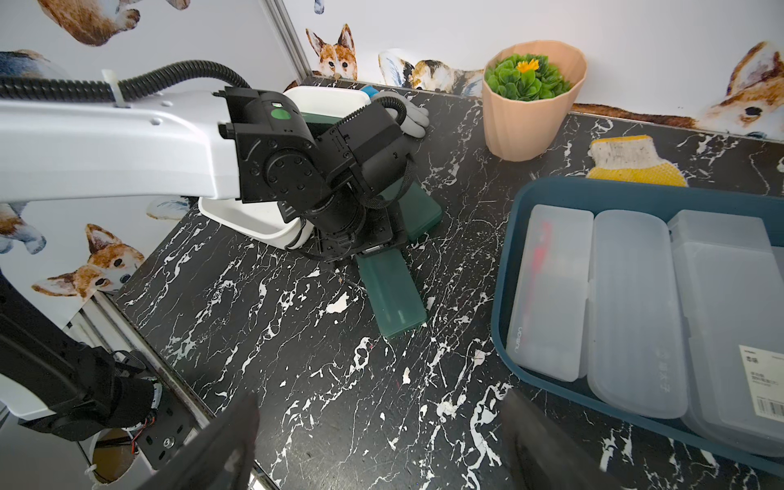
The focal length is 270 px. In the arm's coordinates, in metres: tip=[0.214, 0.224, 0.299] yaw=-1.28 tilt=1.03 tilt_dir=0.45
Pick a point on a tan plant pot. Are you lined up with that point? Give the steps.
Tan plant pot: at (521, 125)
Where the gripper would land if lowered vertically: (440, 422)
Gap right in the image ≈ 0.159 m
Gap up in the image ≈ 0.352 m
Image right, in the arm's axes = (cos(yaw), sin(yaw)) = (cos(-1.28), sin(-1.28)) = (0.287, -0.958)
Image up, in the arm's axes = (-sin(yaw), cos(yaw)) = (0.958, 0.287)
Move = gap right · image right + gap up · image up = 0.159 · (0.287, -0.958) + 0.352 · (0.958, 0.287) = (0.383, -0.051) m
New position = tip + move = (0.214, 0.224) + (0.383, -0.051) = (0.597, 0.173) m
Distance to move = √(0.383² + (-0.051)²) = 0.386 m
Lined up (within 0.02 m)? 0.386 ≥ 0.02, so no
